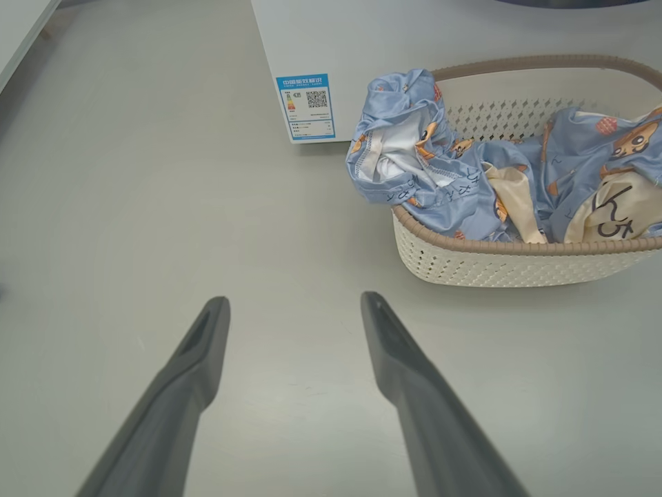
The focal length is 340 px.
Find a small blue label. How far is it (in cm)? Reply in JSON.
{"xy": [305, 95], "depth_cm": 44.6}
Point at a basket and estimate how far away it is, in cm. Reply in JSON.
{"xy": [532, 85], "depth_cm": 37.0}
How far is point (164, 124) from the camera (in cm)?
66.2
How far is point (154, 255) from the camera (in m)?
0.53
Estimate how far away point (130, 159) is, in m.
0.64
